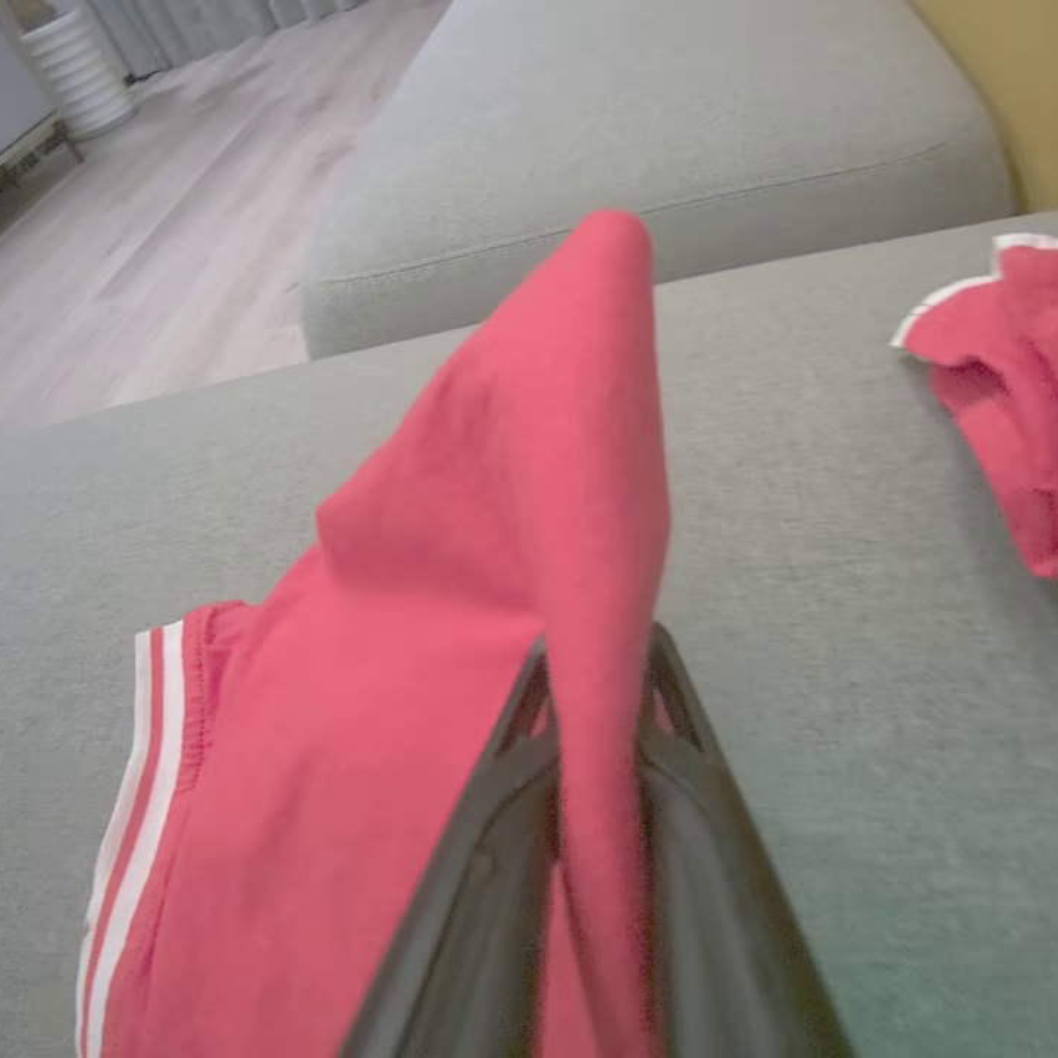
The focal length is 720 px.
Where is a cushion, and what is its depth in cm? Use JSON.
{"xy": [772, 122], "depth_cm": 51.8}
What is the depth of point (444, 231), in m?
0.560
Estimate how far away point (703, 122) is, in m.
0.535
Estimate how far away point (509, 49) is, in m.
0.732
